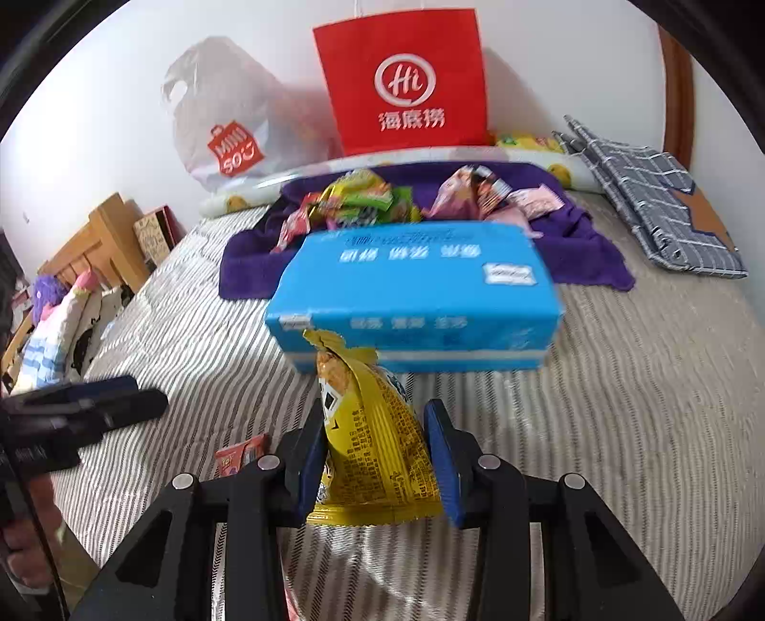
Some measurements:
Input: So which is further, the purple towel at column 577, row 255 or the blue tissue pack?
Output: the purple towel
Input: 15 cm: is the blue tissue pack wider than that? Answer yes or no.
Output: no
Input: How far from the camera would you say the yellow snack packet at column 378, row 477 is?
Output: roughly 9.2 cm
